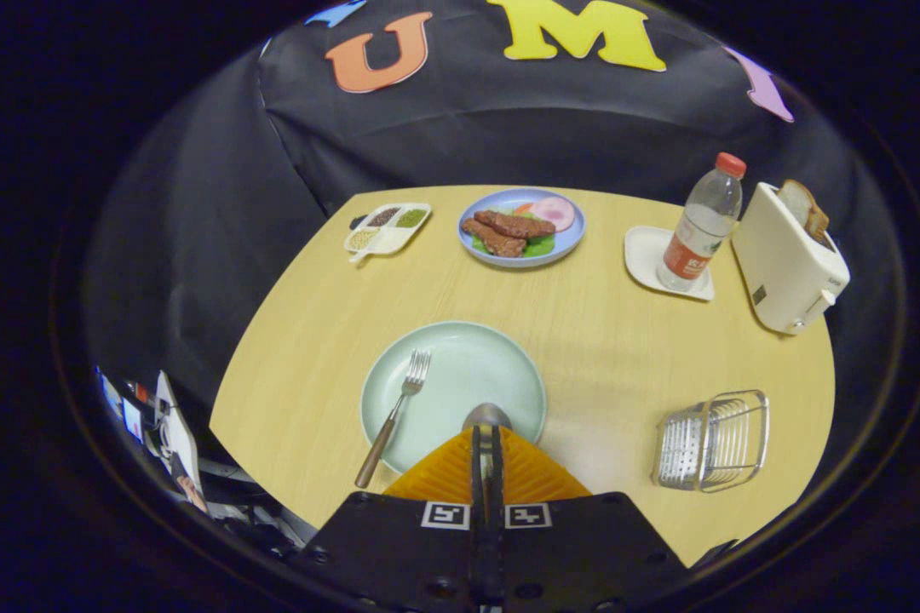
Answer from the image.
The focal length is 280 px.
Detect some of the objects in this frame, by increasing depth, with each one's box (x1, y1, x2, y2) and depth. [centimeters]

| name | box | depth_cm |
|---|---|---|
| light green plate | [360, 321, 546, 473] | 30.2 |
| silver fork | [354, 350, 431, 488] | 30.8 |
| white square plate | [624, 226, 715, 301] | 36.5 |
| brown cooked meat | [462, 219, 526, 257] | 37.4 |
| brown cooked meat | [474, 210, 555, 239] | 39.0 |
| blue oval plate | [457, 188, 586, 268] | 39.5 |
| white compartment tray | [343, 203, 432, 261] | 46.2 |

